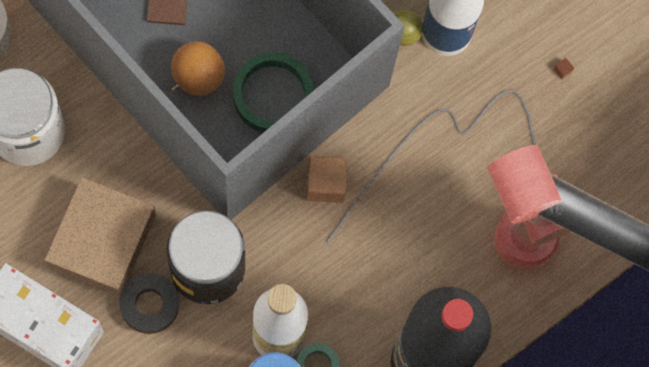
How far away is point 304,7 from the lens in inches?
88.31

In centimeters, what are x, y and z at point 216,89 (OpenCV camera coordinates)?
(-13.0, -11.3, 221.2)

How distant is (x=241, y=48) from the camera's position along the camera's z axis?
87.64 inches

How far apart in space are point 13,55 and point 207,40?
0.235 meters

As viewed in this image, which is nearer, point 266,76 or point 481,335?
point 481,335

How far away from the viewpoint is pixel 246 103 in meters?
2.209

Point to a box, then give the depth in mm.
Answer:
[100,236], 2115 mm

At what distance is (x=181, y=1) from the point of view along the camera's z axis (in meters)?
2.231

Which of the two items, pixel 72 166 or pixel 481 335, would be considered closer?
pixel 481 335

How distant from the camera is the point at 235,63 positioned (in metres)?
2.221

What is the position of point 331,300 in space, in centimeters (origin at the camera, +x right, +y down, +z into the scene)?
(0.9, 13.8, 215.5)

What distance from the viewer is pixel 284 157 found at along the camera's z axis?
2.105 meters

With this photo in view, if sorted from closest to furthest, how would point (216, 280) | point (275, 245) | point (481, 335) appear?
point (481, 335)
point (216, 280)
point (275, 245)

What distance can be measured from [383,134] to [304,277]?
0.201 m

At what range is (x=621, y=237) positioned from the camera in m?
1.883

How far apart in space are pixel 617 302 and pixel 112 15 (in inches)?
40.08

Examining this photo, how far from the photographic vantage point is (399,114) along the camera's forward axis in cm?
221.7

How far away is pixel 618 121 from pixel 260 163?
47.1 cm

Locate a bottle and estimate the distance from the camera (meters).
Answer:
[443, 331], 1.865 meters
